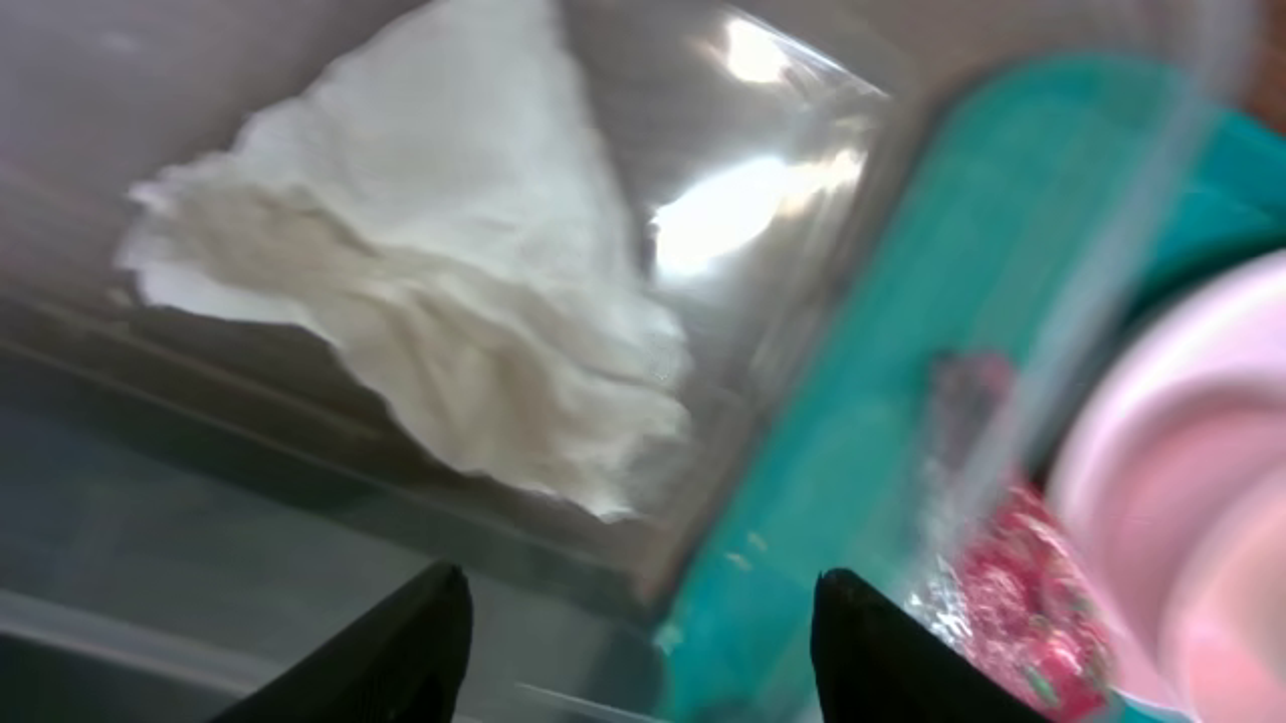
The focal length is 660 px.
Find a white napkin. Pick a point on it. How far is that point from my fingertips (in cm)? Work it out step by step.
Where the fingertips would meet: at (638, 594), depth ≈ 9.5 cm
White napkin: at (404, 219), depth ≈ 15.9 cm
Forward = object depth - fingertip depth = 15.9 - 9.5 = 6.4 cm
Right of the fingertips ≈ -5.8 cm
Down from the fingertips ≈ -6.9 cm
Straight-line distance = sqrt(forward^2 + right^2 + down^2) = sqrt(6.4^2 + (-5.8)^2 + (-6.9)^2) = 11.1 cm
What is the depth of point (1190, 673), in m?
0.220
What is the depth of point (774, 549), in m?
0.241
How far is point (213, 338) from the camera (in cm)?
19.9
